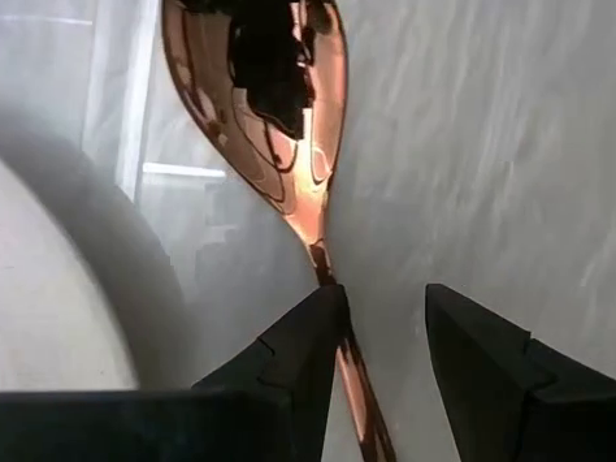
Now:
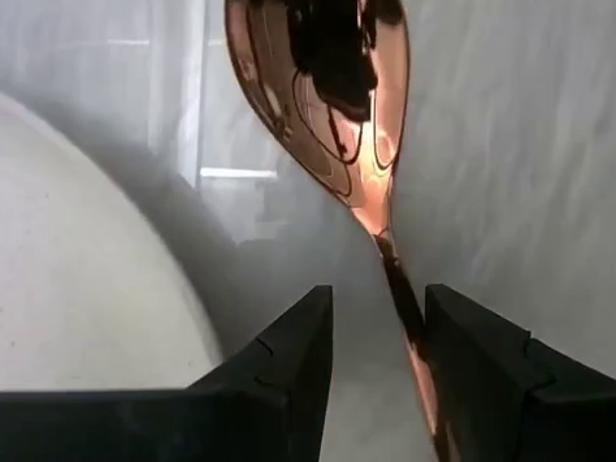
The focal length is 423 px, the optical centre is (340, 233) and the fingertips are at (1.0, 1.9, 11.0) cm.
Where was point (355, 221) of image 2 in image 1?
[288, 228]
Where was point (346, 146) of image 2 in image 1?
[281, 156]
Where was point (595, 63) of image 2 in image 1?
[525, 84]
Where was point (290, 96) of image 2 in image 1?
[227, 102]
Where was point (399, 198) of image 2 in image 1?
[334, 210]
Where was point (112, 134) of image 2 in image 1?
[31, 126]
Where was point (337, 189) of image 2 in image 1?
[269, 194]
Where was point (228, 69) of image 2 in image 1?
[163, 68]
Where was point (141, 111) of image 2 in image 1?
[67, 103]
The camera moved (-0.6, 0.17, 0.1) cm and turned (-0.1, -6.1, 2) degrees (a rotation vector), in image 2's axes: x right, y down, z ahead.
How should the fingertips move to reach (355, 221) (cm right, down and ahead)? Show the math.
Same point in image 1: (288, 228)
Lens distortion: small
Corrected for the turn = (288, 228) rotated by (0.1, 6.1, -2) degrees = (333, 228)
Shift in x = 333 - 355 = -22 px
Pixels from centre = 333 - 340 = -7 px
Depth = (focal length * move right - pixels from centre * move ahead) / shift = (423 * (-0.6) - (-7) * 0.1) / (-22) = (-253.8 - (-0.7)) / (-22) = -253.1 / (-22) = 11.5 cm
Right of the camera = (x - centre x) * depth / focal length = (355 - 340) * 11.5 / 423 = 0.4 cm
Down from the camera = (y - centre y) * depth / focal length = (221 - 233) * 11.5 / 423 = -0.3 cm
Offset = (right, down, depth) - fingertips = (0.4, -0.3, 11.5) - (1.0, 1.9, 11.0) = (-0.6, -2.2, 0.5) cm
If I closed now, would that point be between the fingertips? no
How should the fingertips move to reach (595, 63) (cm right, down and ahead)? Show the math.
Same point in image 1: (525, 84)
Lens distortion: small, but the parallax is too slight for a reliable depth
Depth by eye ≈ 11.6 cm
Right of the camera = (x - centre x) * depth / focal length = (595 - 340) * 11.6 / 423 = 7.0 cm
Down from the camera = (y - centre y) * depth / focal length = (63 - 233) * 11.6 / 423 = -4.7 cm
Offset = (right, down, depth) - fingertips = (7.0, -4.7, 11.6) - (1.0, 1.9, 11.0) = (6.0, -6.6, 0.6) cm
If I closed now, would that point be between the fingertips? no
